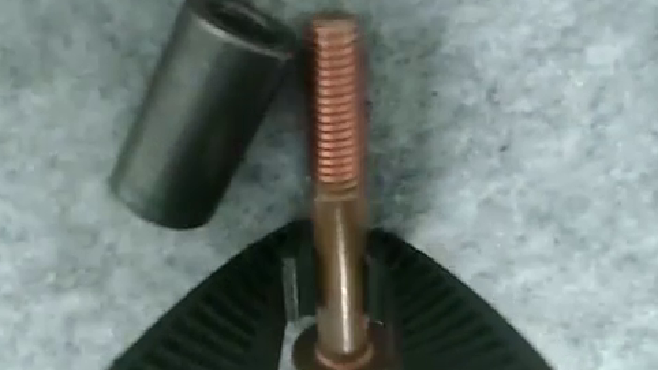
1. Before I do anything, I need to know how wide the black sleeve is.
0.020 m
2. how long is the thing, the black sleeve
0.046 m
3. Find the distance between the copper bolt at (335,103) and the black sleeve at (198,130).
0.025 m
